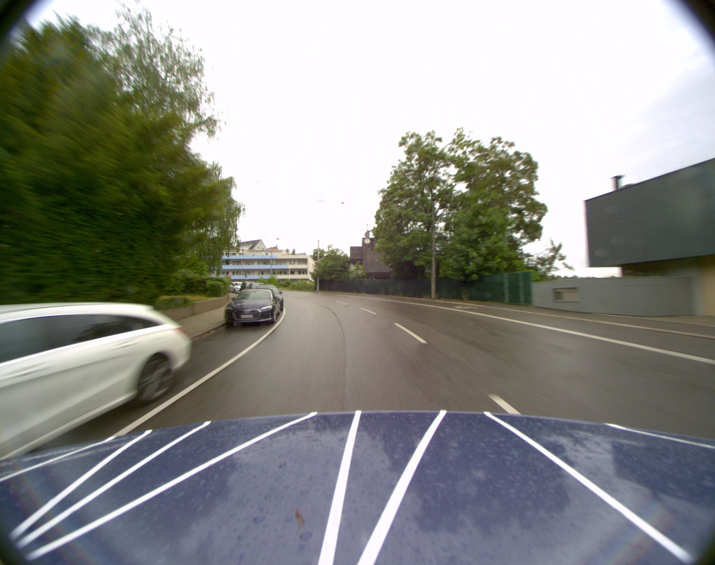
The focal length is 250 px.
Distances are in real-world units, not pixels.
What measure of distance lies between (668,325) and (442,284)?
13.3 metres

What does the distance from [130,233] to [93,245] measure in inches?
37.6

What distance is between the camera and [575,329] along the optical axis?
7.61m

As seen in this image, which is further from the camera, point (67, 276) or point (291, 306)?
point (291, 306)

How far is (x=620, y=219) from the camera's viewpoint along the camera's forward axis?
11.5 meters

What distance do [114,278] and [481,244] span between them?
18217 millimetres

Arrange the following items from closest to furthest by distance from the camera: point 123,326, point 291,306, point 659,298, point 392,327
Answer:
1. point 123,326
2. point 392,327
3. point 659,298
4. point 291,306

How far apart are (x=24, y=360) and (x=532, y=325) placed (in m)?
11.0

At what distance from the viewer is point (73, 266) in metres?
5.70

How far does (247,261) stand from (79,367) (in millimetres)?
73297

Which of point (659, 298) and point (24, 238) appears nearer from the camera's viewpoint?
point (24, 238)

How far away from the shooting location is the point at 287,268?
7013cm

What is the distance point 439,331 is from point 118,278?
372 inches

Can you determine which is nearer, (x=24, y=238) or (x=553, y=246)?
(x=24, y=238)

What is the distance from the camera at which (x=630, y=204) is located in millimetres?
11150

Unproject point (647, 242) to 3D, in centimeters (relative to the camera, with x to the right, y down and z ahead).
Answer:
(1227, -182, 1067)

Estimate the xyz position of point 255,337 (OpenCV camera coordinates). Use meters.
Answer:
(-3.39, 1.70, 8.19)

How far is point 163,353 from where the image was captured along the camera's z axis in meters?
3.67

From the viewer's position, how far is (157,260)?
26.9 ft

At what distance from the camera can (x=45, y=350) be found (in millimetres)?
2493

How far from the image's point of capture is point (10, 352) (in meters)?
2.26

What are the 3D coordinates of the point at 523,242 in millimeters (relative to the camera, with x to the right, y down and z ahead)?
(16640, -4313, 25391)

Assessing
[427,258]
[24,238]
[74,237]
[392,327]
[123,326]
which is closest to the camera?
[123,326]
